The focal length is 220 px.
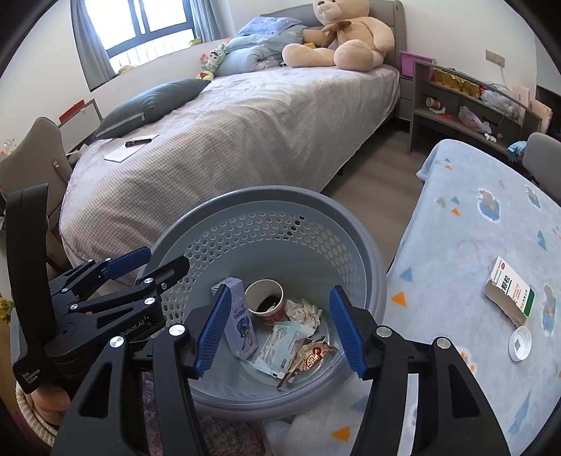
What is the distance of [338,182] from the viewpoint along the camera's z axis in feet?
3.25

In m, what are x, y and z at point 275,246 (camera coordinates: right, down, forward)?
(-0.009, 0.017, 0.334)

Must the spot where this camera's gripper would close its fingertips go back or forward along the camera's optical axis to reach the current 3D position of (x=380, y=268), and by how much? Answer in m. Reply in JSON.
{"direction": "forward", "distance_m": 0.041}

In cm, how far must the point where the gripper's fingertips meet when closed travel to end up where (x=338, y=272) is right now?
15.8

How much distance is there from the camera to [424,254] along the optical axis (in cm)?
20.1

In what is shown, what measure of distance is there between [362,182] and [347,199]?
15.2 centimetres

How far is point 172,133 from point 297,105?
1.158 ft

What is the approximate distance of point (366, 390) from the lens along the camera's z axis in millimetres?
130

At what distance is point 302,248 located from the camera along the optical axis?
1.025 ft

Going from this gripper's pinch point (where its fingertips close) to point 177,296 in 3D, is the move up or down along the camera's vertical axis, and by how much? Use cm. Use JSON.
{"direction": "down", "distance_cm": 4.8}

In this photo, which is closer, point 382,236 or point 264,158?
point 264,158

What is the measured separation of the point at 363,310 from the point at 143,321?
11.9 centimetres

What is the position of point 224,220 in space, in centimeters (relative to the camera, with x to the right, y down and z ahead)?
(-8.0, -2.0, 29.7)

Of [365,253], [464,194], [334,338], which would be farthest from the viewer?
[334,338]

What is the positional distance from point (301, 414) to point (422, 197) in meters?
0.31

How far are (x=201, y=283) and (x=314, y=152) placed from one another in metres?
0.56

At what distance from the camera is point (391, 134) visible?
4.135ft

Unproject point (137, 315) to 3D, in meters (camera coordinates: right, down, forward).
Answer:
(-0.080, 0.045, 0.095)

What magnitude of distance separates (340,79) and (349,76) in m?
0.10

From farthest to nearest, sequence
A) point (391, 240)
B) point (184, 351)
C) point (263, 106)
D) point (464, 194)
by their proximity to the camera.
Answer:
point (391, 240), point (263, 106), point (464, 194), point (184, 351)

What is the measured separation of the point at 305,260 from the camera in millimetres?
323

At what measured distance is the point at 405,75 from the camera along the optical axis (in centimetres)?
96.4

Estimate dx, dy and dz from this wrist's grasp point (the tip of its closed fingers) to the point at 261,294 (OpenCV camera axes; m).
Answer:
(-0.039, 0.080, 0.278)

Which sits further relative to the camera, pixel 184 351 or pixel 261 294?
pixel 261 294

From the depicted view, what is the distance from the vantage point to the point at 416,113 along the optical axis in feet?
2.87

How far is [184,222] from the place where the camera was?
0.861 ft
